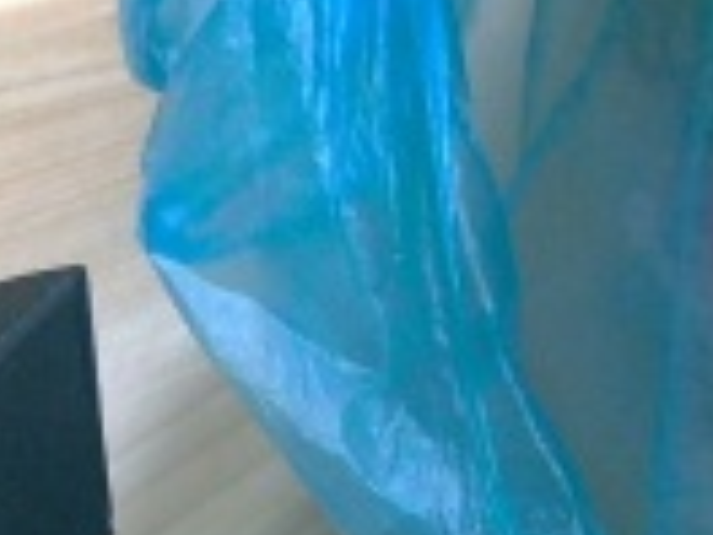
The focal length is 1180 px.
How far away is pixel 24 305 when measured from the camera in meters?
0.093

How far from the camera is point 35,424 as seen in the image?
90mm

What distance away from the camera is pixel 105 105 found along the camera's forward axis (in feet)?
0.894

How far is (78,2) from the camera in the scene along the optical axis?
0.293 meters

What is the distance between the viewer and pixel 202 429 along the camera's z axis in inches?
8.73

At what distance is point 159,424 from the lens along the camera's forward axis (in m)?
0.220

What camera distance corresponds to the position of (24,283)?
3.85 inches
